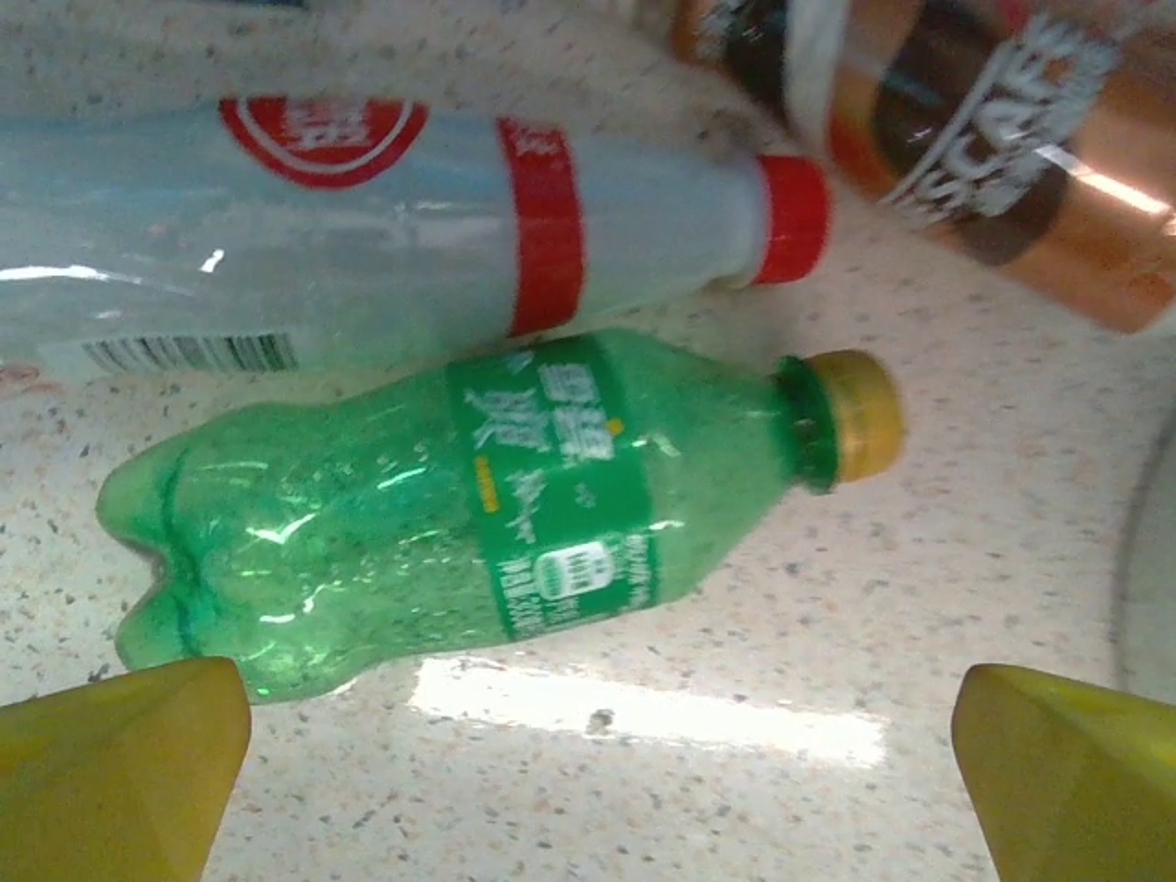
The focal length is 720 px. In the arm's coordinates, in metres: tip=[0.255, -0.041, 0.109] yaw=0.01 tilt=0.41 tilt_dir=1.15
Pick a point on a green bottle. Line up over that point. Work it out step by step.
Green bottle: pixel (497, 515)
Spot straight below the gripper: (556, 594)
Offset right in the picture: about -0.011 m
Offset up in the picture: about 0.016 m
Picture right, in the arm's axes = (cos(yaw), sin(yaw)) = (cos(0.01), sin(0.01)) = (1.000, 0.010)
Picture up, in the arm's axes = (-sin(yaw), cos(yaw)) = (-0.010, 1.000)
Move = offset right * picture right + offset up * picture up = -0.011 * (1.000, 0.010) + 0.016 * (-0.010, 1.000) = (-0.011, 0.016) m
Goal = tip + move = (0.255, -0.041) + (-0.011, 0.016) = (0.244, -0.025) m
Length of the move = sqrt((-0.011)^2 + 0.016^2) = 0.019 m
Lined up already (within 0.02 m)? 0.019 < 0.02, so yes
